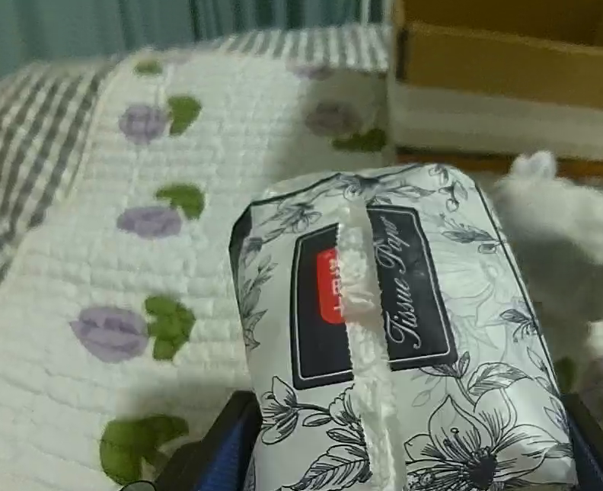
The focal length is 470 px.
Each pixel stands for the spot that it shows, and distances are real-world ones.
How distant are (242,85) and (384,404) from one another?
340 mm

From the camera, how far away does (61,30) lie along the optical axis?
0.977 metres

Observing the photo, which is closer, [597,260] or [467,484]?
[467,484]

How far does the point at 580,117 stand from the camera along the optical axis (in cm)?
26.1

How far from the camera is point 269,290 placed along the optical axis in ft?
0.395

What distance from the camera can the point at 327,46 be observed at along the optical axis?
49.3 centimetres

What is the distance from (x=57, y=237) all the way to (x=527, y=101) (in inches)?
12.16

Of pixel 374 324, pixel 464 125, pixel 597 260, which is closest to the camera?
pixel 374 324

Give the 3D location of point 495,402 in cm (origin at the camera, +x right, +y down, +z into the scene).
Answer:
(3.8, 3.2, 8.6)

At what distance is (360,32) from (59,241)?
1.388ft

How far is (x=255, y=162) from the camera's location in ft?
1.103

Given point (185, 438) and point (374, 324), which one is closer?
point (374, 324)

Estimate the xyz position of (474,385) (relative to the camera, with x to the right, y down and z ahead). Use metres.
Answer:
(0.035, 0.029, 0.089)

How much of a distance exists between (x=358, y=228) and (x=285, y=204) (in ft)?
0.092

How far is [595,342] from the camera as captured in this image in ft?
0.666

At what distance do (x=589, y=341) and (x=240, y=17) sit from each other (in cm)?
208.1

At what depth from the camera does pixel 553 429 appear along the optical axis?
0.267 ft

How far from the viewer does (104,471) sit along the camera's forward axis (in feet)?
0.563

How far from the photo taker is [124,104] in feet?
1.177

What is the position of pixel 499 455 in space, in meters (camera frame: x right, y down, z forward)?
(0.037, 0.041, 0.079)

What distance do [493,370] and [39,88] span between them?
1.312 feet

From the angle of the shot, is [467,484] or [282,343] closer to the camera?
[467,484]

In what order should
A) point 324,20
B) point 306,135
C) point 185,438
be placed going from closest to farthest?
point 185,438 < point 306,135 < point 324,20
